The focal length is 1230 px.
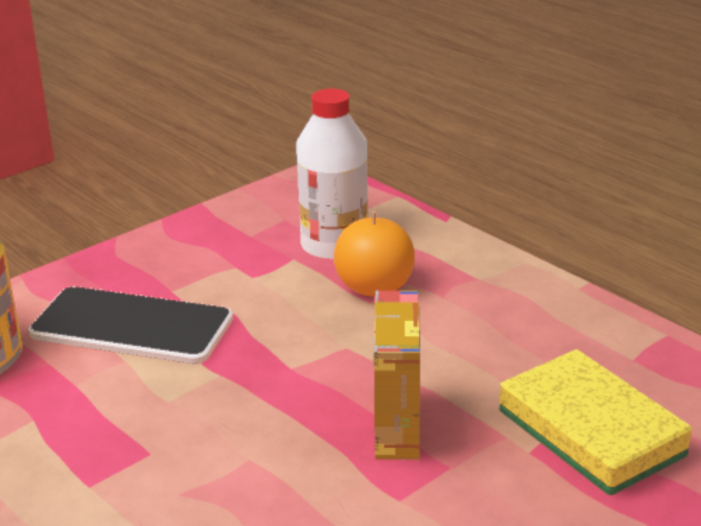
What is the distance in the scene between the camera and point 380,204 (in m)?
1.104

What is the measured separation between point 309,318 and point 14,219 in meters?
2.045

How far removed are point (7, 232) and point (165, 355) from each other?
200.7 centimetres

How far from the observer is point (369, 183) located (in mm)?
1140

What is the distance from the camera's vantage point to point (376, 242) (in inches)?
36.89

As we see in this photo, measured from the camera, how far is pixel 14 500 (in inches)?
30.37

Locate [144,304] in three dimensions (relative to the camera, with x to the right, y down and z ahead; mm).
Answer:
(-160, 32, 951)

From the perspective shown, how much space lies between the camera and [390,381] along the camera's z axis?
2.514 feet

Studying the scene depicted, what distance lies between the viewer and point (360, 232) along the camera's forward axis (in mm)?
944

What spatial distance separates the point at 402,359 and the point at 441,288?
230 mm

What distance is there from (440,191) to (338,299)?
6.486ft

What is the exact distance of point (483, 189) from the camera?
2931 mm

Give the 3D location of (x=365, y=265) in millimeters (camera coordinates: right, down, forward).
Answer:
(11, 2, 936)

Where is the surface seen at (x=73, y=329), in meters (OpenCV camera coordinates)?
(-0.208, 0.050, 0.923)

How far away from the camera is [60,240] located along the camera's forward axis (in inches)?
108.40

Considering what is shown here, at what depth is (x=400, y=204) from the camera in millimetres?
1104

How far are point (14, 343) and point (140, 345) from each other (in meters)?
0.090

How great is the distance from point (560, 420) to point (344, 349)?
0.610 ft
